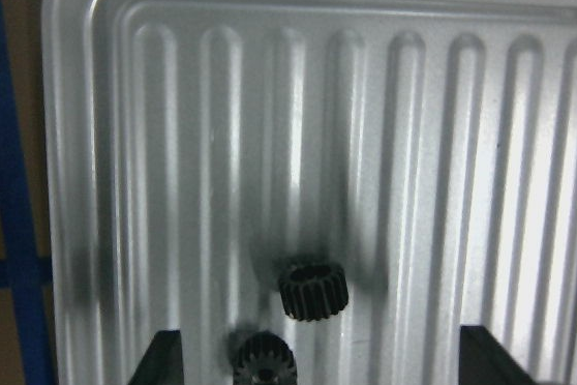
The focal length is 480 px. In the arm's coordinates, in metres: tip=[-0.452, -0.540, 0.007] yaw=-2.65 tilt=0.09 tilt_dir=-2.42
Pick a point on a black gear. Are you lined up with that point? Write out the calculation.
Black gear: pixel (310, 290)
Going straight down, the gripper lands at: (311, 322)
Offset right in the image ≈ -0.003 m
Offset up in the image ≈ 0.020 m
Image right, in the arm's axes = (cos(yaw), sin(yaw)) = (cos(-2.65), sin(-2.65)) = (-0.882, -0.472)
Image up, in the arm's axes = (-sin(yaw), cos(yaw)) = (0.472, -0.882)
Move = offset right × image right + offset up × image up = -0.003 × (-0.882, -0.472) + 0.020 × (0.472, -0.882) = (0.012, -0.016) m
New position = tip + move = (-0.452, -0.540) + (0.012, -0.016) = (-0.440, -0.556) m
Length of the move = √(0.012² + (-0.016)²) = 0.02000 m
Lined up (within 0.02 m)? 0.02000 ≥ 0.02, so no
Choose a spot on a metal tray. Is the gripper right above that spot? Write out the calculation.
Metal tray: pixel (528, 125)
Going straight down, the gripper lands at: (311, 322)
Offset right in the image ≈ 0.078 m
Offset up in the image ≈ 0.069 m
Image right, in the arm's axes = (cos(yaw), sin(yaw)) = (cos(-2.65), sin(-2.65)) = (-0.882, -0.472)
Image up, in the arm's axes = (-sin(yaw), cos(yaw)) = (0.472, -0.882)
Move = offset right × image right + offset up × image up = 0.078 × (-0.882, -0.472) + 0.069 × (0.472, -0.882) = (-0.036, -0.098) m
New position = tip + move = (-0.452, -0.540) + (-0.036, -0.098) = (-0.488, -0.638) m
Length of the move = √((-0.036)² + (-0.098)²) = 0.104 m
Lined up (within 0.02 m)? 0.104 ≥ 0.02, so no
